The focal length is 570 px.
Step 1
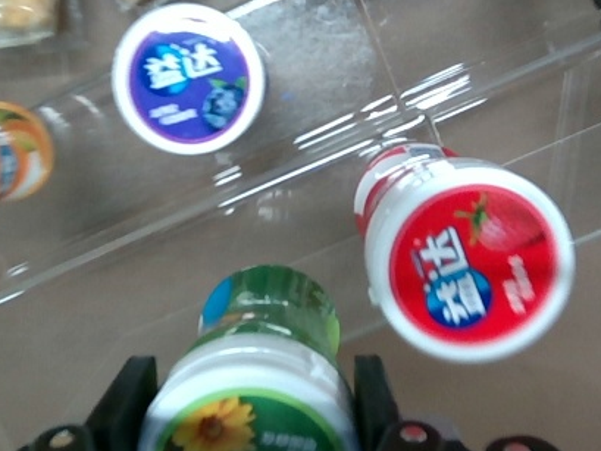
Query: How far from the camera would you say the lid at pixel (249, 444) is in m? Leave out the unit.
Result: 0.131
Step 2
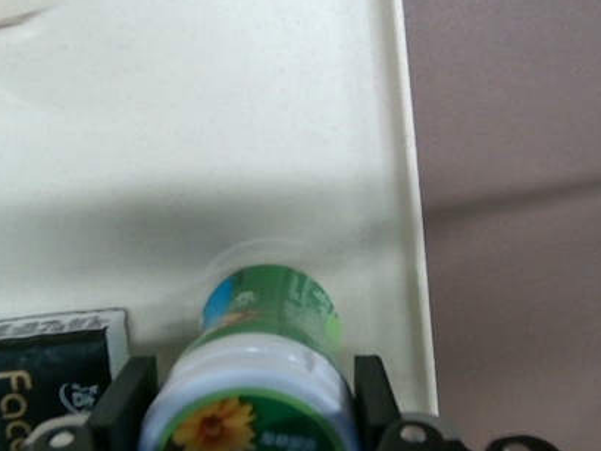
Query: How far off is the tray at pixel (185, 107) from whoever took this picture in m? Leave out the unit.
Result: 0.199
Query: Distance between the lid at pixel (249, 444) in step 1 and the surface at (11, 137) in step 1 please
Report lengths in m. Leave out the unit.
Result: 0.196
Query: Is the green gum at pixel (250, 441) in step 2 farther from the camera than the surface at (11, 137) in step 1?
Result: nope
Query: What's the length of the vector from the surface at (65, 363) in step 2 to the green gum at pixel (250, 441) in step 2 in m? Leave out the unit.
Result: 0.090
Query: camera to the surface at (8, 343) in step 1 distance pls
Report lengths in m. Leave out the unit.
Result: 0.278
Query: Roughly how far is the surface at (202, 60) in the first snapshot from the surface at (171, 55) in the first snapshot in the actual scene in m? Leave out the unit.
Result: 0.011
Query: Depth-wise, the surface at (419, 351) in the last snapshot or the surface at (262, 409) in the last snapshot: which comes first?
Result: surface at (262, 409) in the last snapshot
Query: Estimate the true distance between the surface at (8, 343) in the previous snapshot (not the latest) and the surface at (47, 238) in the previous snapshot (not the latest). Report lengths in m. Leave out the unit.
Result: 0.128
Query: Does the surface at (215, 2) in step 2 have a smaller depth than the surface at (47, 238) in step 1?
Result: yep
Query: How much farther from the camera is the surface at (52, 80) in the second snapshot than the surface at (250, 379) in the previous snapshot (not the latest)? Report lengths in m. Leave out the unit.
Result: 0.067
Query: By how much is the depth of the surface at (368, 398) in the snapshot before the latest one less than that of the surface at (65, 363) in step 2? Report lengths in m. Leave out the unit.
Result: 0.069
